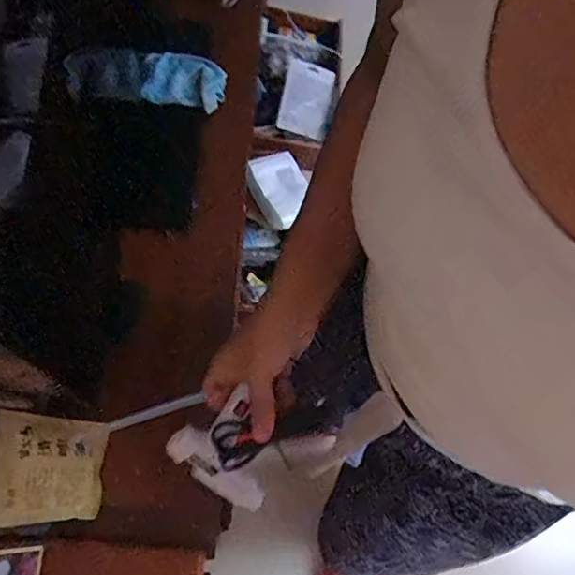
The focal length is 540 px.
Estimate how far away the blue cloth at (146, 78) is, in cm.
112.4
